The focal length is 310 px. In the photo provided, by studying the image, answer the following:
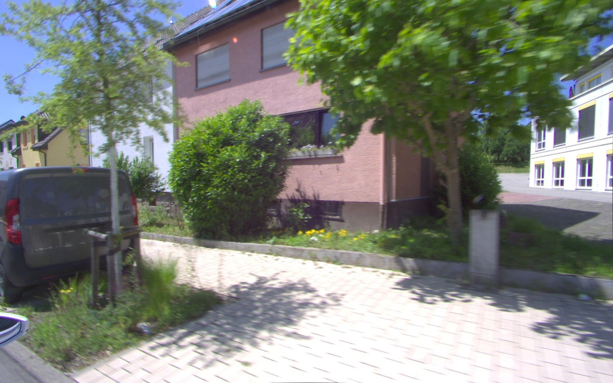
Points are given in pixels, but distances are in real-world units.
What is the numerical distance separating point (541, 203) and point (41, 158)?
33.0 meters

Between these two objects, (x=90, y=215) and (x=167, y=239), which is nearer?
(x=90, y=215)

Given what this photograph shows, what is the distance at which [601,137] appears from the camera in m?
21.9

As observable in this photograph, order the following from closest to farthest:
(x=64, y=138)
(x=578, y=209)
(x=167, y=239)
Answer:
(x=167, y=239)
(x=578, y=209)
(x=64, y=138)

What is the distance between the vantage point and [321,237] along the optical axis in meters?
6.70

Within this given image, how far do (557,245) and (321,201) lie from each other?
5322 millimetres

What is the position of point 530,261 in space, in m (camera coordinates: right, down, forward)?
(3.27, 0.91, 4.58)

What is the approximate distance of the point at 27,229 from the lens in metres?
4.15

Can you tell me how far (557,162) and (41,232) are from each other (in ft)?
116

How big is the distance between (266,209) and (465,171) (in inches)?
247

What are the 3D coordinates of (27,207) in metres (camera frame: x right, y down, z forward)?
(-3.71, 0.13, 4.16)

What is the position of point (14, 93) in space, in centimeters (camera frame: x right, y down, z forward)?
(-326, -111, 349)

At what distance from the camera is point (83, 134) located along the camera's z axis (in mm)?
4263

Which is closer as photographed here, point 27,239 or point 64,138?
point 27,239

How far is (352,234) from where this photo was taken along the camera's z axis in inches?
313

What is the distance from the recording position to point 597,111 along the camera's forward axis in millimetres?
22313

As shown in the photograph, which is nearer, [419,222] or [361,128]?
[361,128]

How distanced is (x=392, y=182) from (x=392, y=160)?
20.5 inches

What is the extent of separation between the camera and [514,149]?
2720 inches

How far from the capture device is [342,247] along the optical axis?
5954 mm

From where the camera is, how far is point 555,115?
179 inches

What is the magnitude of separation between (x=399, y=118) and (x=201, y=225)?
5249mm

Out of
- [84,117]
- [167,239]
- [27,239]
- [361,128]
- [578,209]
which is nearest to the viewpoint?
[84,117]
